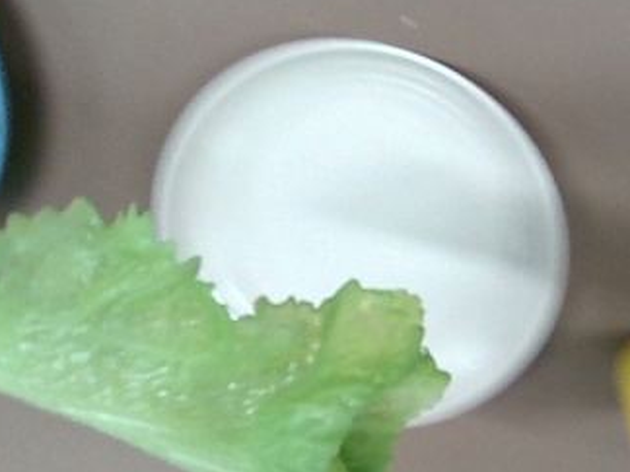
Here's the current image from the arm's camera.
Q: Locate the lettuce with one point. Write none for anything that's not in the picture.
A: x=181, y=368
